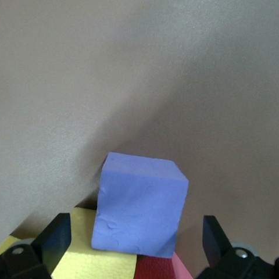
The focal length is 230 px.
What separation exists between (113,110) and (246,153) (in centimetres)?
13.3

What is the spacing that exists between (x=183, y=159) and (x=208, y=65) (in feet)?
0.288

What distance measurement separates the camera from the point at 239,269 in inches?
3.58

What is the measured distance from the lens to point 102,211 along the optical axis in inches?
6.11

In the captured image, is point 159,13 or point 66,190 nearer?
point 159,13

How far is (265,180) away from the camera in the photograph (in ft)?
0.711

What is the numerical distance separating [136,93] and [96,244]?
0.125m

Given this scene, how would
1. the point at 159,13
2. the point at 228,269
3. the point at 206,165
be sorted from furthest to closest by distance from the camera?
the point at 206,165 > the point at 159,13 > the point at 228,269

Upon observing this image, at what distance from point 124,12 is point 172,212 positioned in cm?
16.5

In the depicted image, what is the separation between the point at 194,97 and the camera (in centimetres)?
20.2

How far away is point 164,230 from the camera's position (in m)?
0.158

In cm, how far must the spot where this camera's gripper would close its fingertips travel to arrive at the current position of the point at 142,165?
4.6

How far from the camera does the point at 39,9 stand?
0.188 metres

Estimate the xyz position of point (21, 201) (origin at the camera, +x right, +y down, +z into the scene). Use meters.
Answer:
(-0.110, 0.058, 0.213)

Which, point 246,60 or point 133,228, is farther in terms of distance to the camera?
point 246,60

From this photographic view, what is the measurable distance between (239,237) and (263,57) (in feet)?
0.585

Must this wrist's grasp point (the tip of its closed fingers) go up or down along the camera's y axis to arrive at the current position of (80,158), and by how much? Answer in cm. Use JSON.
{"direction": "up", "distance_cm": 4.7}

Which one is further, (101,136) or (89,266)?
(101,136)

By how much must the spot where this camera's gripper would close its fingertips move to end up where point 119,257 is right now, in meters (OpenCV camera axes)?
(-0.012, 0.019, -0.007)

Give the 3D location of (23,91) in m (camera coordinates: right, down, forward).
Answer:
(-0.099, -0.042, 0.198)

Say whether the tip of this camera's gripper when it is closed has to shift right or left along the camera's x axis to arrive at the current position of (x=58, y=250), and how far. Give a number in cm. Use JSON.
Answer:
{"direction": "left", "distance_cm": 4.6}

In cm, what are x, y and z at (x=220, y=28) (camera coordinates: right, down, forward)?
(7.1, -9.7, 19.3)

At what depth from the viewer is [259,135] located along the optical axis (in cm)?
20.9

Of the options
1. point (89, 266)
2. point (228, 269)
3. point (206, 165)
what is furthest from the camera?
point (206, 165)

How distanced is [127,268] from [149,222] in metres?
0.036

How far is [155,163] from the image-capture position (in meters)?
0.192

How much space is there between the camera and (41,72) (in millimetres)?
196
